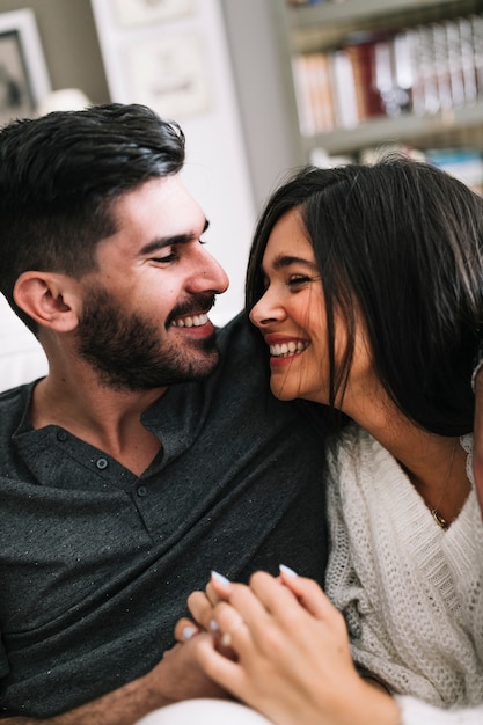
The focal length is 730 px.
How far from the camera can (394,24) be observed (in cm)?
317

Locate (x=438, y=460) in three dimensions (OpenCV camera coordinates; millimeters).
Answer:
(318, 158, 1179)

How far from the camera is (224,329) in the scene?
1395 millimetres

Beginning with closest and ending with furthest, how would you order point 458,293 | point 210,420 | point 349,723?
point 349,723 < point 458,293 < point 210,420

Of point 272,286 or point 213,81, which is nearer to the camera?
point 272,286

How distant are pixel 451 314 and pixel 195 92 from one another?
2567 millimetres

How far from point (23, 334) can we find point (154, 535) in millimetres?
669

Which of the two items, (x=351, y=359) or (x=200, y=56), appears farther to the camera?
(x=200, y=56)

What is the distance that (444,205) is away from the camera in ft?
3.60

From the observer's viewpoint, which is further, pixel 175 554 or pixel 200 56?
pixel 200 56

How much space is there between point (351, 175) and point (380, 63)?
7.25 feet

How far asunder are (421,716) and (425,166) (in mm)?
798

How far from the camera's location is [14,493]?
46.1 inches

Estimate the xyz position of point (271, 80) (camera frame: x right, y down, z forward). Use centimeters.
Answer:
(14, -128, 331)

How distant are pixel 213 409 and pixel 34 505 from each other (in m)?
0.34

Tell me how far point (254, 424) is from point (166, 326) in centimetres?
23

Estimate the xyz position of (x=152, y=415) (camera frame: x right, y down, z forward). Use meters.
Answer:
(-0.16, 0.09, 1.28)

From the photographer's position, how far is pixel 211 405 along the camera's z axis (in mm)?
1303

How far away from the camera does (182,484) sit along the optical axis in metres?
1.22

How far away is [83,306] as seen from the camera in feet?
4.09

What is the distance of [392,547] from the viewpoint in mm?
1124

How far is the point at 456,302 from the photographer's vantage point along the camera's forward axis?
1.07 m

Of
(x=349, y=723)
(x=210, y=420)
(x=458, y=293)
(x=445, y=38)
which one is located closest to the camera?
(x=349, y=723)
